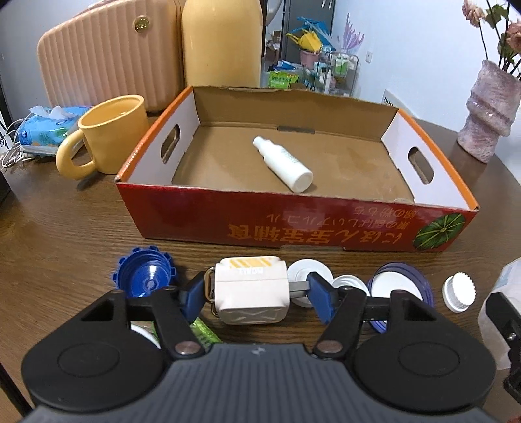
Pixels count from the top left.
Q: What's the minimum gripper opening that fits around the white bottle at 283,162 in inches?
A: 1.1
Q: The white box-shaped case at 250,295 width in inches?
A: 1.7
Q: Which has more distance from the camera: the yellow mug at 111,132 or the ribbed white cap at 460,291?
A: yellow mug
Q: Tell me which of the white box-shaped case at 250,295 and the red cardboard box at 293,224 is more distant from the lens.
A: red cardboard box
